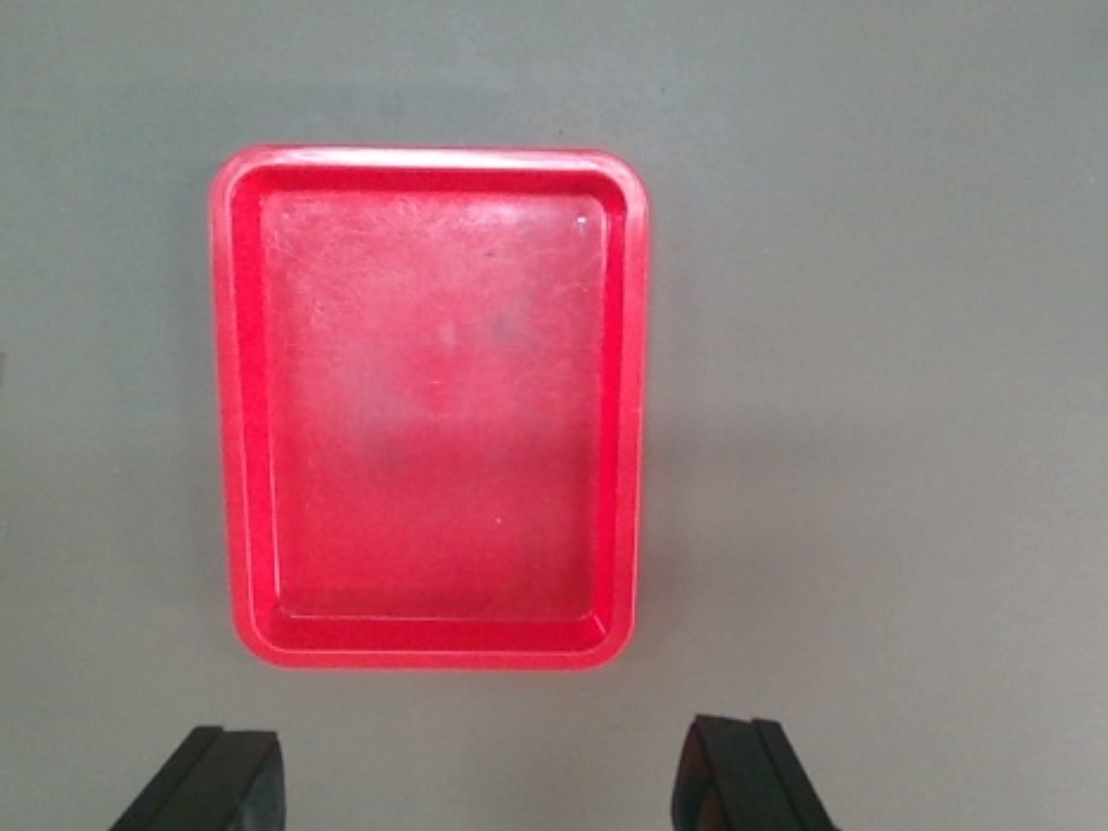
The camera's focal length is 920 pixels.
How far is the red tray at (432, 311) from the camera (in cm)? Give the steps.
Real size ≈ 33.1 cm
Opposite edges: (423, 665), (430, 149)
Size in the image = √((430 - 423)² + (665 - 149)²) = 516 px
Distance = focal length × real size / size in the image = 920 × 33.1 / 516 = 59.0 cm
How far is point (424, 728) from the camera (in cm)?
65.1
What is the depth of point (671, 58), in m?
0.56
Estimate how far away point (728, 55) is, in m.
0.56
